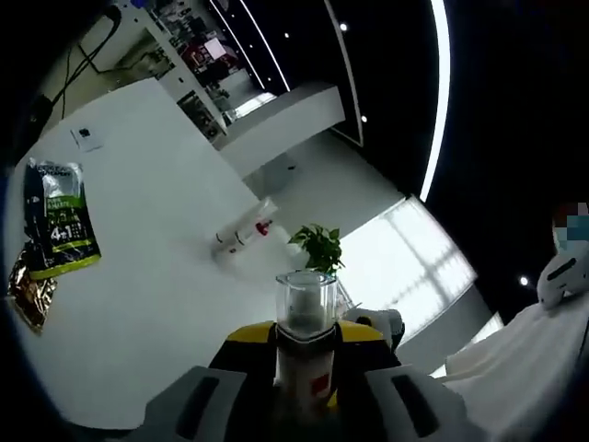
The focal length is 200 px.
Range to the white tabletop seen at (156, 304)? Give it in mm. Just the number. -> 193
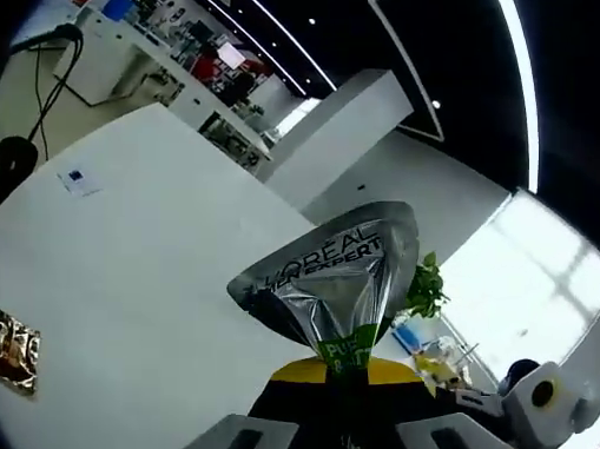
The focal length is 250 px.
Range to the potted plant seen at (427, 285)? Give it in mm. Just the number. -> 1058
